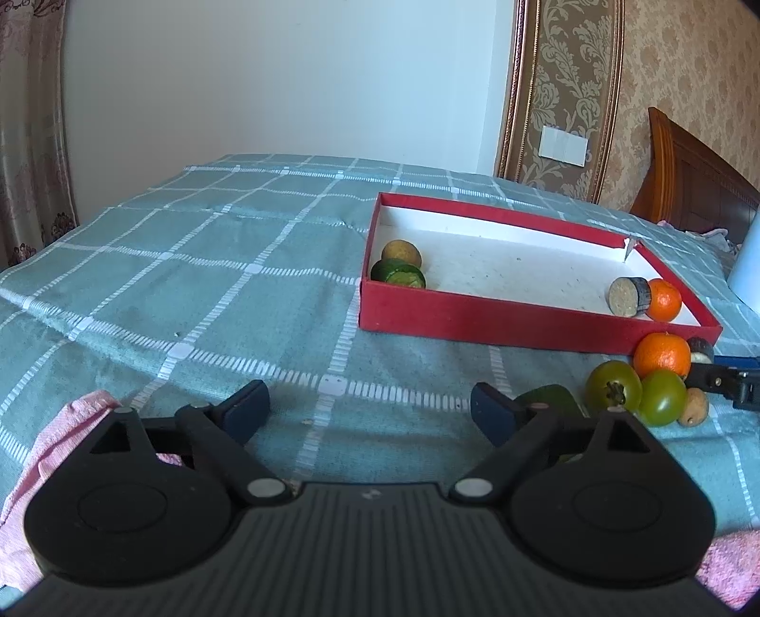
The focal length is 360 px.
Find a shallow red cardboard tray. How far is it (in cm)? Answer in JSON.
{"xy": [470, 245], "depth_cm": 33.0}
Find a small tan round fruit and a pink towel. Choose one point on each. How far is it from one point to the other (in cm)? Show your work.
Small tan round fruit: pixel (397, 249), depth ≈ 25.0 cm
Pink towel: pixel (77, 418), depth ≈ 10.3 cm
Offset in the image plane ≈ 16.4 cm
Depth offset = 25.0 - 10.3 = 14.7 cm
Straight-line distance = √(offset in the image plane² + depth offset²) = √(16.4² + 14.7²) = 22.0 cm
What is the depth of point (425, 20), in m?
0.670
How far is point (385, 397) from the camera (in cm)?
16.7
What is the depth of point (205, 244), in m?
0.293
